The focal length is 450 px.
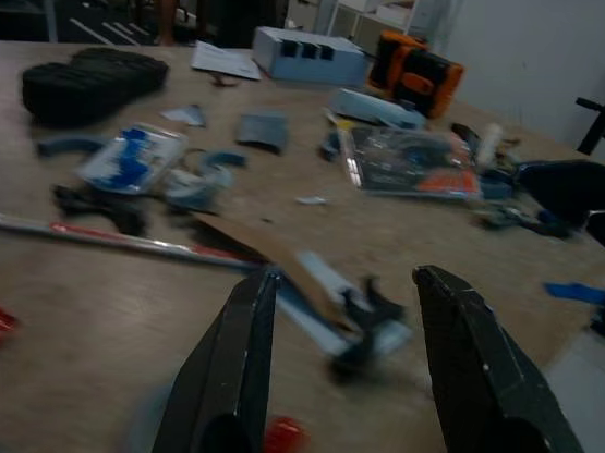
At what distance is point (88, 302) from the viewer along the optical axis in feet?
0.783

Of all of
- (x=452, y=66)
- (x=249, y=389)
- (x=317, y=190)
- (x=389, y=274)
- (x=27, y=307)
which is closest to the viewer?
(x=249, y=389)

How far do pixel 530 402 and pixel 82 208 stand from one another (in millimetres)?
304

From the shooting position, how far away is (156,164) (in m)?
0.349

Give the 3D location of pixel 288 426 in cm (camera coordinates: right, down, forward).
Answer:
(-0.6, 9.1, 20.0)

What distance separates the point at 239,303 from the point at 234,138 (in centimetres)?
38.6

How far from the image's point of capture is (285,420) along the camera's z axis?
201mm

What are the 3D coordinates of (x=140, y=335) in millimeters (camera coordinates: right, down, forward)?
(-83, 56, 227)

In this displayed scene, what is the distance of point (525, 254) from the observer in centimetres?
38.5

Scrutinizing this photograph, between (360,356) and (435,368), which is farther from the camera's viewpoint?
(360,356)

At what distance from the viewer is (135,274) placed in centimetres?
26.4

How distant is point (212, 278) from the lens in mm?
275

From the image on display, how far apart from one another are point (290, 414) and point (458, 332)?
14.7 cm

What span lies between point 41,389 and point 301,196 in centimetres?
24.2

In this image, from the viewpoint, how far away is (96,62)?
47.5 cm

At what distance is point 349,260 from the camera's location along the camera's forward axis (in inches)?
12.50

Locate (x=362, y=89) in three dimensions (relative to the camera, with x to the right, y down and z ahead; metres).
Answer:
(0.100, -0.228, 0.729)

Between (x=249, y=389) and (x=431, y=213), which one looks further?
(x=431, y=213)

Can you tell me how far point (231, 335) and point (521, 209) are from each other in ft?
1.468

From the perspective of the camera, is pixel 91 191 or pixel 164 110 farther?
pixel 164 110

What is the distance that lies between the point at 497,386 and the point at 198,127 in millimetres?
433

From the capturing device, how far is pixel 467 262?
0.351 metres

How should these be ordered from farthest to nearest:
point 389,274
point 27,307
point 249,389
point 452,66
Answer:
point 452,66, point 389,274, point 27,307, point 249,389
